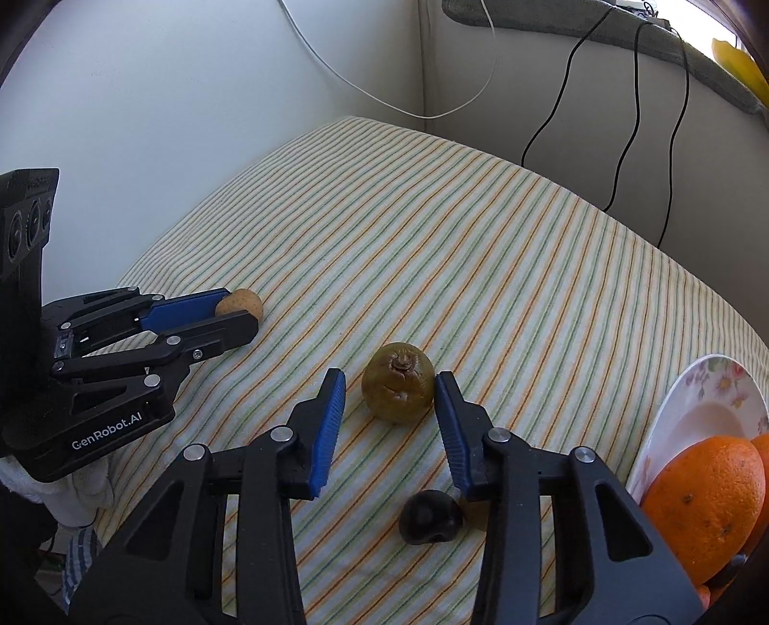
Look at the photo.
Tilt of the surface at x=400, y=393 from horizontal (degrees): 34
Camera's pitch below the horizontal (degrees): 59
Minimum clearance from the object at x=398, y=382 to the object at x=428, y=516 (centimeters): 3
